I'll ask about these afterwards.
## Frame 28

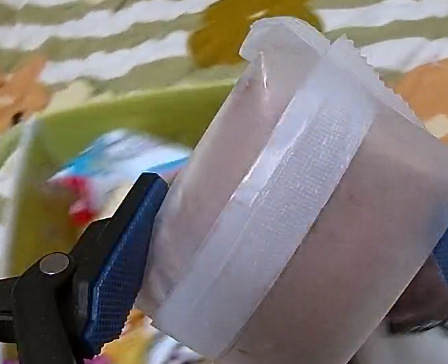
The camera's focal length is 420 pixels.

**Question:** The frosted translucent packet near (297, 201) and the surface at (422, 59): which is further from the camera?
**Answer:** the surface at (422, 59)

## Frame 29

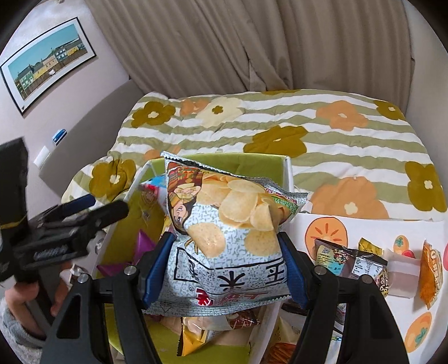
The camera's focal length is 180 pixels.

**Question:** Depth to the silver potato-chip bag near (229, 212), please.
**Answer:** Close to 0.084 meters.

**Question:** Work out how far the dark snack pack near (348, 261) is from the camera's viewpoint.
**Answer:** Approximately 0.158 meters.

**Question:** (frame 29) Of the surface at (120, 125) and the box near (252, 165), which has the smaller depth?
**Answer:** The box near (252, 165) is in front.

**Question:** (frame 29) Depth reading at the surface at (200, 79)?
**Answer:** 1.107 meters from the camera.

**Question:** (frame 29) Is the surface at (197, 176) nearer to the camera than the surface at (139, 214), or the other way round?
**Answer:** Looks like the surface at (197, 176).

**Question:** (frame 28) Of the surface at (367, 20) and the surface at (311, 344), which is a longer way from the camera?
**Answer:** Probably the surface at (367, 20).

